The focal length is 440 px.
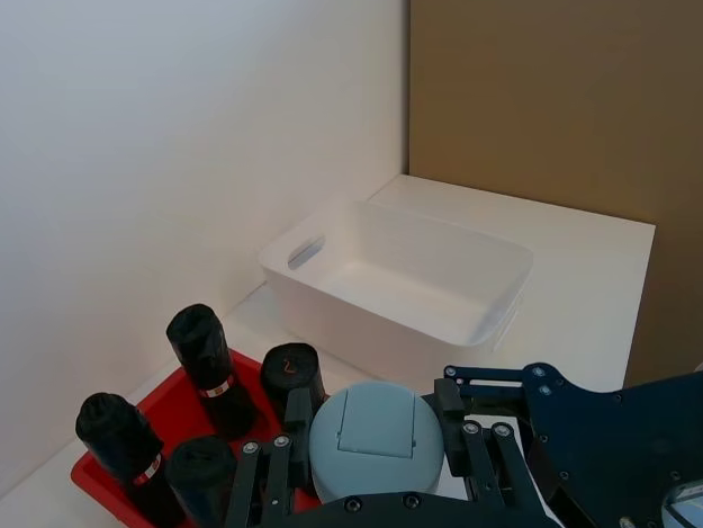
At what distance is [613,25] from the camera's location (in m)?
0.652

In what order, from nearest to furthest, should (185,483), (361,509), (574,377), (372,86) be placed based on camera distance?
(361,509) < (185,483) < (574,377) < (372,86)

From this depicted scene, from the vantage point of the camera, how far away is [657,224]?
2.475 feet

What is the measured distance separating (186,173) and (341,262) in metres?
0.268

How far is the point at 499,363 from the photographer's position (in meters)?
0.537

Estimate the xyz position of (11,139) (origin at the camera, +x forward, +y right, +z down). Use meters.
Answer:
(0.365, -0.282, -0.104)

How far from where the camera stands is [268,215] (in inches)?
26.02

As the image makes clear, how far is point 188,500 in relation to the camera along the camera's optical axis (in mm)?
277

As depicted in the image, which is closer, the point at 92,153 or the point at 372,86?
the point at 92,153

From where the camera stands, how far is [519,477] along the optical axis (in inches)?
5.80

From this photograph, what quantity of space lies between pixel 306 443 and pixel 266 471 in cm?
1.7

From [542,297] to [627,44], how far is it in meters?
0.408

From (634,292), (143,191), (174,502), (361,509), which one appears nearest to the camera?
(361,509)

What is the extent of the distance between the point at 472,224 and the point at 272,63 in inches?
17.16

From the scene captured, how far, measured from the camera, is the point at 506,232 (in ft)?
2.531

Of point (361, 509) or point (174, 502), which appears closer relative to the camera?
point (361, 509)

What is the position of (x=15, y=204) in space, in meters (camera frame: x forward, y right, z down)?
(0.379, -0.289, -0.051)

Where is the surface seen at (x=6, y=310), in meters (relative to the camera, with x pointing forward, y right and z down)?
(0.397, -0.309, 0.041)

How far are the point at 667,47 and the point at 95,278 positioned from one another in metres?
0.817

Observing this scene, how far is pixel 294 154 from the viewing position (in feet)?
2.206

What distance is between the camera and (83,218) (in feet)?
1.419

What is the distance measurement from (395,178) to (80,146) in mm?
668

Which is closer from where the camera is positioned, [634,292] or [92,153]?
[92,153]
